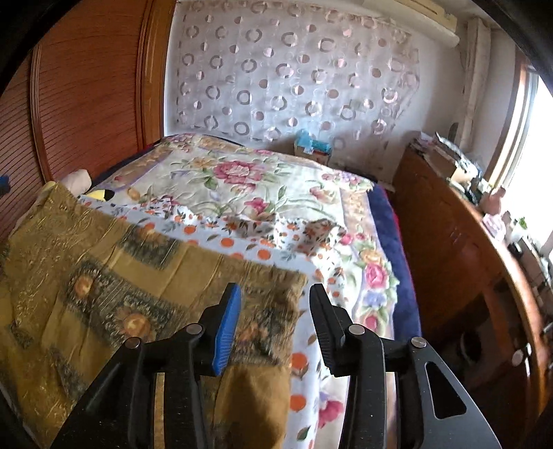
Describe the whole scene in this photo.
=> A bed with floral-patterned covers stands in a bedroom, with a large olive-gold patterned cloth spread over the near part of it. A cluttered brown surface runs along the right side near a bright window, and a pale curtain with ring-like shapes hangs at the back. Two dark gripper fingers with blue tips reach in from the bottom.
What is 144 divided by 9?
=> 16
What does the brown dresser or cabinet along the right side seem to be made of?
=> It seems to be made of wood.
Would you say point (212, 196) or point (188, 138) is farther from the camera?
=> point (188, 138)
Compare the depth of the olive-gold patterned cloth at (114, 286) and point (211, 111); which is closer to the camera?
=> the olive-gold patterned cloth at (114, 286)
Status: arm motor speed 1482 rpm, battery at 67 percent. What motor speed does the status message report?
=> The reported motor speed is 1482 rpm.
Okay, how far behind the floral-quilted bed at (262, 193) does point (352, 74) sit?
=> roughly 40.9 centimetres
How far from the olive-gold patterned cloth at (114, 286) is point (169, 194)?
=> roughly 63.3 centimetres
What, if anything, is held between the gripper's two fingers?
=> Nothing, the gap between them is empty
